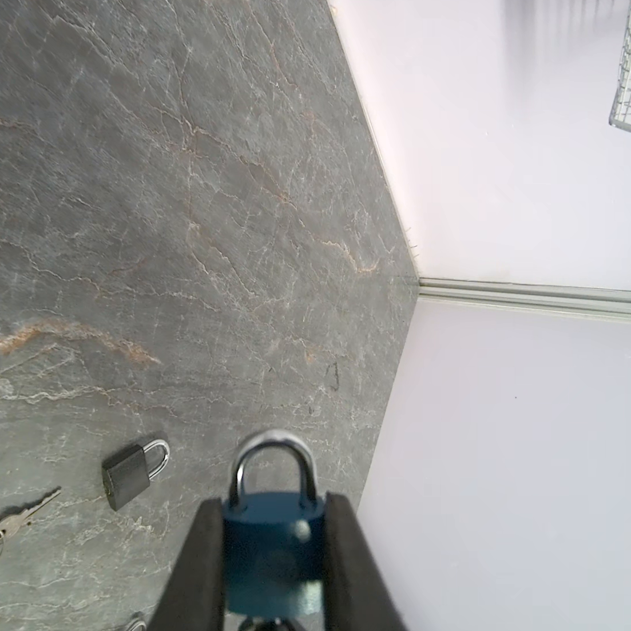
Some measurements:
Would it be incorrect to say the dark grey padlock @ [133, 475] sits farther from the lens than the blue padlock @ [270, 552]? no
If depth is the z coordinate along the optical axis, pointing away from the lens, is the depth of the blue padlock @ [270, 552] higher than that of the dark grey padlock @ [133, 475]? no
In standard image coordinates, is the x value of the dark grey padlock @ [133, 475] less than half the image width? yes
If the image were spun half a turn in its own plane, would the dark grey padlock @ [133, 475] lie to the right or left of the blue padlock @ [270, 552]? right
